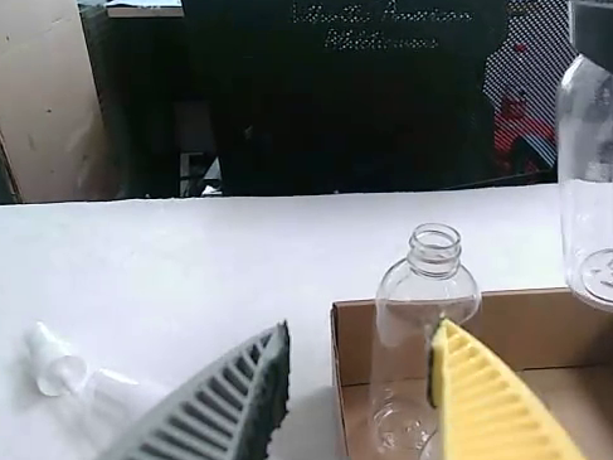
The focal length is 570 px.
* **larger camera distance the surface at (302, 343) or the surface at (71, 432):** The surface at (302, 343).
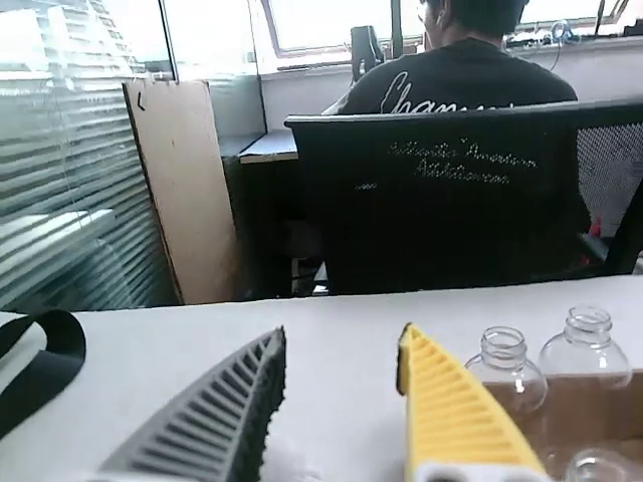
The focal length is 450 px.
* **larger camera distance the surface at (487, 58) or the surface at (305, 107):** The surface at (305, 107).
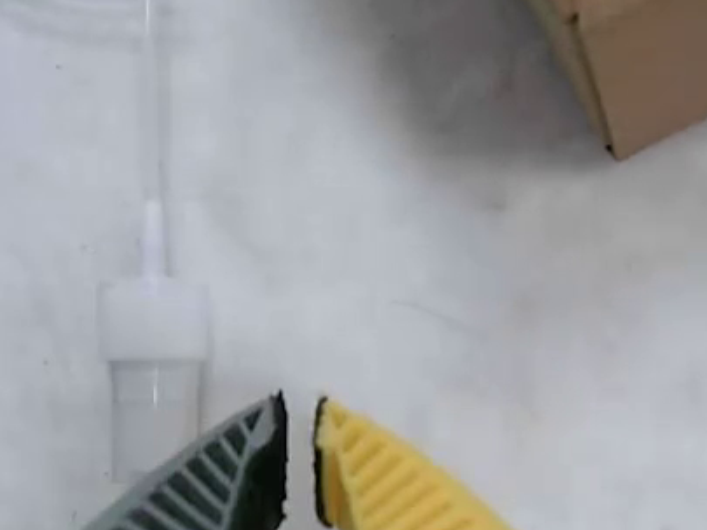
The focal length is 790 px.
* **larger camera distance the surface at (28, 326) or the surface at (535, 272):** The surface at (28, 326).
